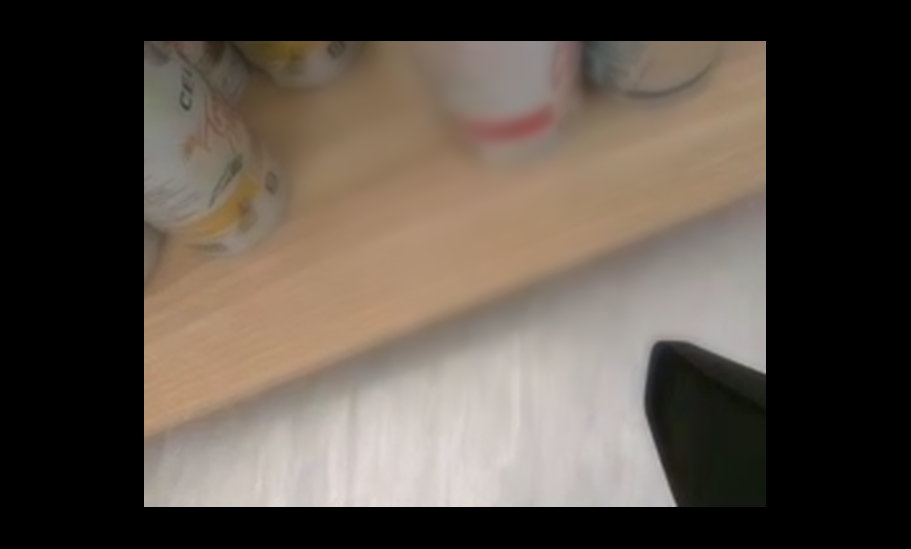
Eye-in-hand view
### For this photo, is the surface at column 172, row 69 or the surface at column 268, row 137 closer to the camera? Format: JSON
{"value": "surface at column 172, row 69"}

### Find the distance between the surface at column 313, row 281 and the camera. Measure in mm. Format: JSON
{"value_mm": 333}

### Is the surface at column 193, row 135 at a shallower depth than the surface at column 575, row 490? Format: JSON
{"value": true}

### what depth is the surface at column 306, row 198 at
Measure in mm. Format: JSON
{"value_mm": 343}

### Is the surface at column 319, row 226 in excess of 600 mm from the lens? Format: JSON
{"value": false}

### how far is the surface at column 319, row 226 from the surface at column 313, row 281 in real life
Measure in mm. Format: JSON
{"value_mm": 24}

